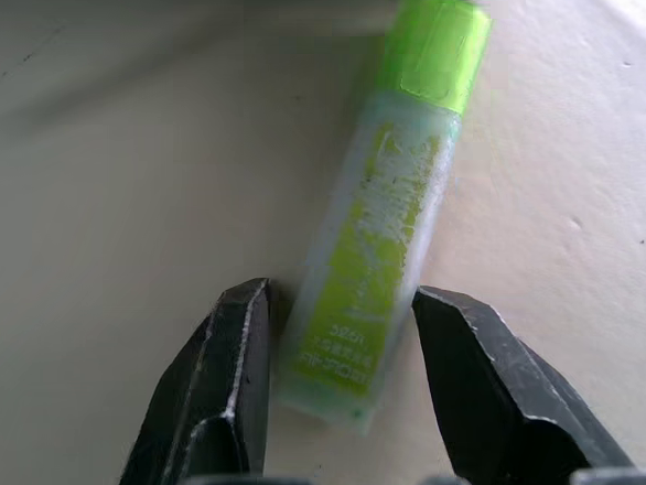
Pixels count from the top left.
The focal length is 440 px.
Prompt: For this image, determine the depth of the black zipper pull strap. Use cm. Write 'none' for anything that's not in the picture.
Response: none

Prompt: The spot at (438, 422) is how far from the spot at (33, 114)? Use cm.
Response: The straight-line distance between the spot at (33, 114) and the spot at (438, 422) is 12.1 centimeters.

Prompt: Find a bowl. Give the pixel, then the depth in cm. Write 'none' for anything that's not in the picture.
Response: none

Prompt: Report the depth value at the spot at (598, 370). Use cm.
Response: The camera sees the spot at (598, 370) at a depth of 10.5 centimeters.

